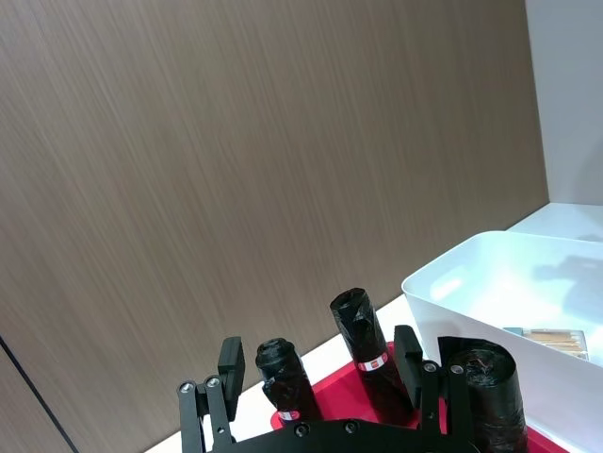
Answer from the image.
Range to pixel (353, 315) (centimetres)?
38.5cm.
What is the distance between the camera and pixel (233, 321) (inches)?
21.8in.
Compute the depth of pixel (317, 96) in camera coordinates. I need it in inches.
22.4in.
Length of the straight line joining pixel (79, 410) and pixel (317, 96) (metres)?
0.541m.
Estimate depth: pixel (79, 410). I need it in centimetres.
47.4cm.
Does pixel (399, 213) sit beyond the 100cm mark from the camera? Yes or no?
No.
